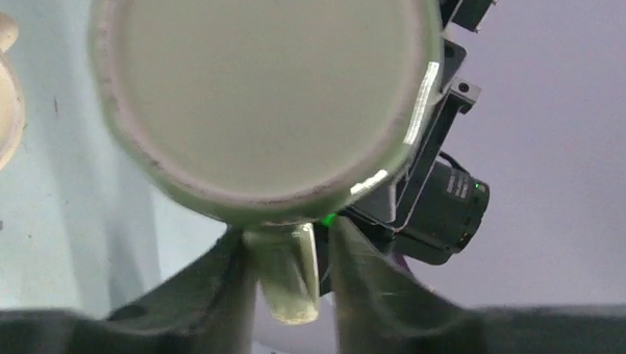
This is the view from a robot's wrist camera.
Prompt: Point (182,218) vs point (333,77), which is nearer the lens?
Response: Of point (182,218) and point (333,77), the one in front from the camera's view is point (333,77).

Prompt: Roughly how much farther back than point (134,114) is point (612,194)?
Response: Point (612,194) is more remote from the camera than point (134,114) by 54.2 centimeters.

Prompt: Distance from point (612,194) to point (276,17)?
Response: Between point (276,17) and point (612,194), the distance is 69.5 centimeters.

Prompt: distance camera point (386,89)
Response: Point (386,89) appears at a camera distance of 9.8 centimeters.

